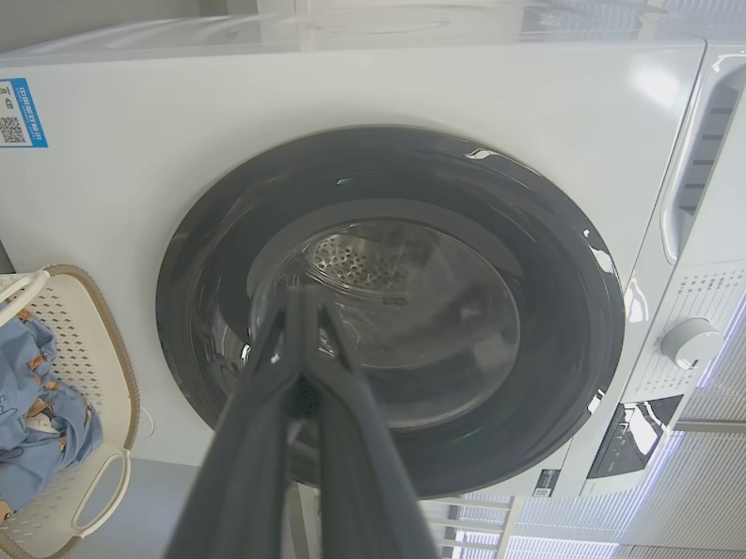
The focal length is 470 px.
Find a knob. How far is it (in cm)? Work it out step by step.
Pixel: (690, 343)
Opposite edges: (674, 362), (712, 324)
Span in pixels = √((712 − 674)² + (362 − 324)²) = 54 px
Real span ≈ 5.2 cm
Depth = focal length × real span / span in pixels = 470 × 5.2 / 54 = 45.3 cm
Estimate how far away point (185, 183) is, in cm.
45.0
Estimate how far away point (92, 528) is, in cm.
49.5
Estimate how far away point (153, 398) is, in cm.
62.6
